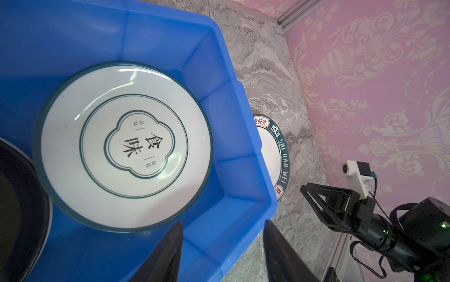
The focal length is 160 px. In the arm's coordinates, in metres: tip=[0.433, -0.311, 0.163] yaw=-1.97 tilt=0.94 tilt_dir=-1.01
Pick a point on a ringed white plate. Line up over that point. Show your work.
Ringed white plate: at (123, 146)
Going straight down, the gripper lands at: (159, 207)
Error right in the image ≈ -0.043 m
Error up in the image ≈ 0.063 m
Image right, in the arm's axes = (cos(yaw), sin(yaw)) = (cos(-1.97), sin(-1.97)) = (-0.389, -0.921)
Image up, in the arm's axes = (-sin(yaw), cos(yaw)) = (0.921, -0.389)
Move = error right · image right + error up · image up = -0.043 · (-0.389, -0.921) + 0.063 · (0.921, -0.389) = (0.075, 0.015) m
Target = tip + move = (0.433, -0.311) + (0.075, 0.015) = (0.508, -0.296) m
Distance to move = √(0.075² + 0.015²) = 0.076 m
Lined up before the move (within 0.02 m)? 0.076 ≥ 0.02, so no
